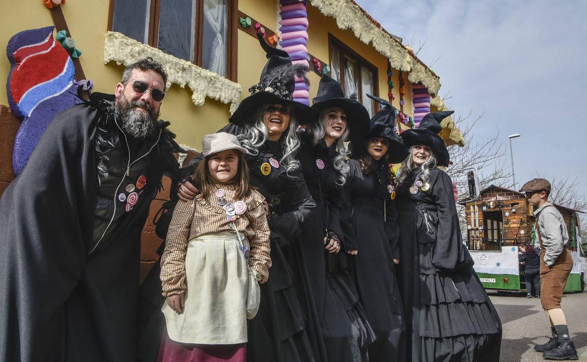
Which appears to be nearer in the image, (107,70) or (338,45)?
(107,70)

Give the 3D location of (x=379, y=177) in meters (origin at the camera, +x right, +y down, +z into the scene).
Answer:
(0.85, -0.04, 4.46)

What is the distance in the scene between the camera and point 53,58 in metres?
3.10

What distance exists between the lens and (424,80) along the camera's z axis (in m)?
8.93

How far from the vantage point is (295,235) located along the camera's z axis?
10.7 feet

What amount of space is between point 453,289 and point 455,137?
6.82m

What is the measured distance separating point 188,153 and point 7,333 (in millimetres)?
2295

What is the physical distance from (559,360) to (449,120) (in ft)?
19.1

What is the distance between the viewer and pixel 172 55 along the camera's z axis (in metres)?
4.23

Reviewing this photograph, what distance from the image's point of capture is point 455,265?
442 cm

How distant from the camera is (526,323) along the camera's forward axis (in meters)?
8.45

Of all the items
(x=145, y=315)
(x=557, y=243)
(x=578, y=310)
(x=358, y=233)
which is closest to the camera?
(x=145, y=315)

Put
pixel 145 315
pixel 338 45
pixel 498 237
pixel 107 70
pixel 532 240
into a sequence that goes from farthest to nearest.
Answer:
pixel 498 237 → pixel 532 240 → pixel 338 45 → pixel 107 70 → pixel 145 315

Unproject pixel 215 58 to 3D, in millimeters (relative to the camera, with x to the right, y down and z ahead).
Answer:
(-820, -1295, 4773)

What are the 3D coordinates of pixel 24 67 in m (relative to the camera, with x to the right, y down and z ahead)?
(-1.74, -0.73, 2.92)

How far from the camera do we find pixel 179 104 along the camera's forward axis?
4.17m

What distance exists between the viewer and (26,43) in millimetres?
2932

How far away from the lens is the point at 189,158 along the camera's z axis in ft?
13.6

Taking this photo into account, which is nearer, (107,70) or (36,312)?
(36,312)

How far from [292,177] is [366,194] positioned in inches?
47.1

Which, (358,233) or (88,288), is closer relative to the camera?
(88,288)

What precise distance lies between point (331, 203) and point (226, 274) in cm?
163

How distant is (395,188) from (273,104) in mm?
1806
